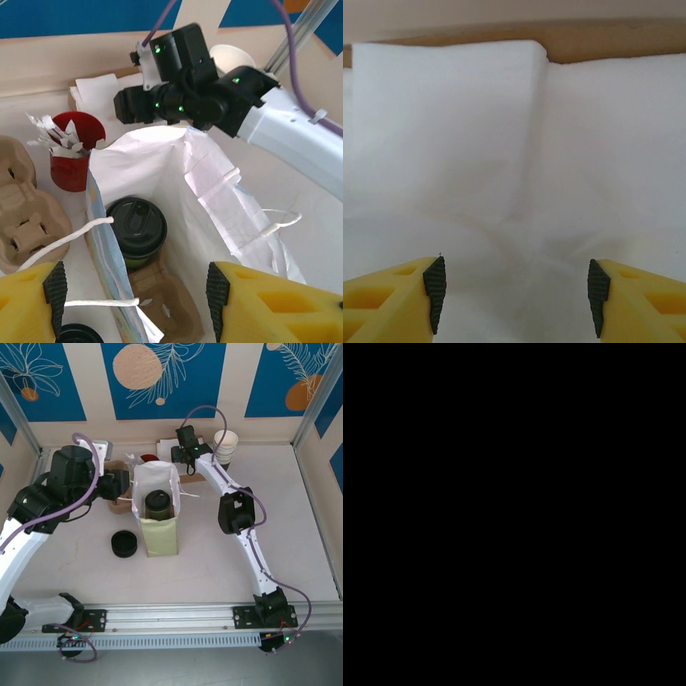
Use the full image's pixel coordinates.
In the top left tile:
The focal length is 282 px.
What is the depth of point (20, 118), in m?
0.584
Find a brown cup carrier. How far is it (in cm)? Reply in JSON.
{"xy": [9, 204], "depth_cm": 39.1}
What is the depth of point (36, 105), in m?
0.609
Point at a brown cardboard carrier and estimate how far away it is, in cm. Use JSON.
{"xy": [181, 303], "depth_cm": 41.5}
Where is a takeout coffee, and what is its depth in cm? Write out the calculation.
Pixel: (136, 225)
Opposite edges: (128, 197), (151, 258)
Size in the image = √((151 − 128)² + (258 − 197)²) = 65 px
Actual size ≈ 8.7 cm
Distance = focal length × actual size / size in the image = 282 × 8.7 / 65 = 37.7 cm
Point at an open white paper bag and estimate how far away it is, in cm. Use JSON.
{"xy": [216, 193], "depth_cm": 29.0}
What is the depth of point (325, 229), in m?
0.579
